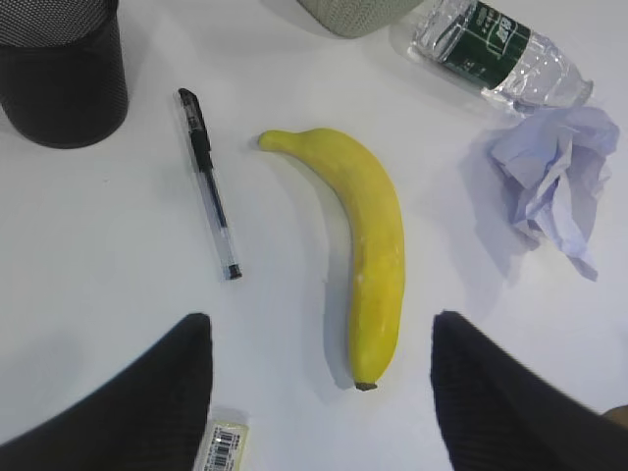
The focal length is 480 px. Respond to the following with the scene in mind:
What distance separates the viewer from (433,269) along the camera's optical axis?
0.375 metres

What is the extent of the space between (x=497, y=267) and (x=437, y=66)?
0.194 metres

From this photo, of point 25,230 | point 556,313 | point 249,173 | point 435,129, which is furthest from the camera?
point 435,129

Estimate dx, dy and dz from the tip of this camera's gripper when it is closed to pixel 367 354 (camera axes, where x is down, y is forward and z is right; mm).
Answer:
(55, 189, 31)

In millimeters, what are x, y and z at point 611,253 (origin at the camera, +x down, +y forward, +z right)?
(30, 429, 261)

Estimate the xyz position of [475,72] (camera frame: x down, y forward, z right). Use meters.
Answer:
(-0.129, 0.427, 0.141)

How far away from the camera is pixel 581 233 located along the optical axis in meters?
0.392

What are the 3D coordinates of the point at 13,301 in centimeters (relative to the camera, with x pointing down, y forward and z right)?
(4.9, 29.0, -18.0)

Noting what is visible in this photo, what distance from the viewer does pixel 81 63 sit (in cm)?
26.3

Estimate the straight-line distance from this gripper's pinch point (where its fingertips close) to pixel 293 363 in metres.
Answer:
0.212

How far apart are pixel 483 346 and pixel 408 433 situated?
259 mm

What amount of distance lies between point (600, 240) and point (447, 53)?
0.213 metres

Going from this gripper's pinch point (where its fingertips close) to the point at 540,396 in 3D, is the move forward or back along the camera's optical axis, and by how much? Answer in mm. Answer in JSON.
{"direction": "back", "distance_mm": 40}

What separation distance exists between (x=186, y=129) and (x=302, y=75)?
0.363 feet

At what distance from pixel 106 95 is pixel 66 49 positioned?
2.31 inches

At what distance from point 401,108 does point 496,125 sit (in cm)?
9.3

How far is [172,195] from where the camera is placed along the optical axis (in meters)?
0.339

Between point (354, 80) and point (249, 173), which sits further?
point (354, 80)

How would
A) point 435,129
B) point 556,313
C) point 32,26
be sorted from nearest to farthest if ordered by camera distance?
point 32,26 → point 556,313 → point 435,129

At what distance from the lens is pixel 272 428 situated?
11.99 inches

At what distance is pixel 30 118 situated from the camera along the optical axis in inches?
11.60

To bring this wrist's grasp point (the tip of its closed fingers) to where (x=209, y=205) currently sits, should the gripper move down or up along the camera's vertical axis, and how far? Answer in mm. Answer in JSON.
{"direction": "up", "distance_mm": 42}

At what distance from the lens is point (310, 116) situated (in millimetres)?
393

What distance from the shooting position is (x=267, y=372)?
31.5 centimetres

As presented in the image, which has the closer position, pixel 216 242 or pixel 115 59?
pixel 115 59

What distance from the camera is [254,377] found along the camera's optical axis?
12.29 inches
